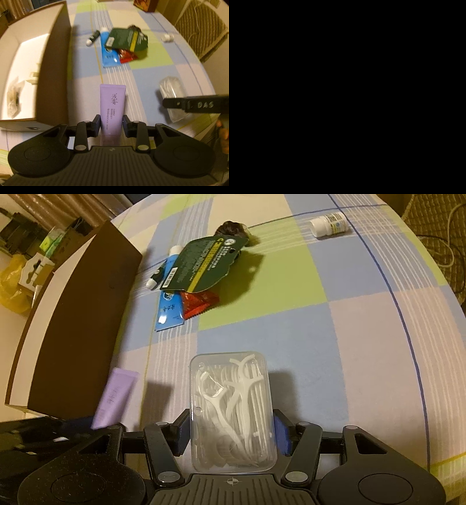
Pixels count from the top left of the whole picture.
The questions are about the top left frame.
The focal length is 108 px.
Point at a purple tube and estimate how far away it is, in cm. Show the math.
Pixel: (112, 106)
Edges: (100, 114), (122, 115)
Size in the image = sqrt((122 - 100)**2 + (115 - 114)**2) = 22 px
Real size ~ 3.0 cm
Depth = focal length * real size / size in the image = 108 * 3.0 / 22 = 14.7 cm
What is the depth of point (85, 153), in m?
0.057
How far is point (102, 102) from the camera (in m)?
0.139
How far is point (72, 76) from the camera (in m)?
0.216
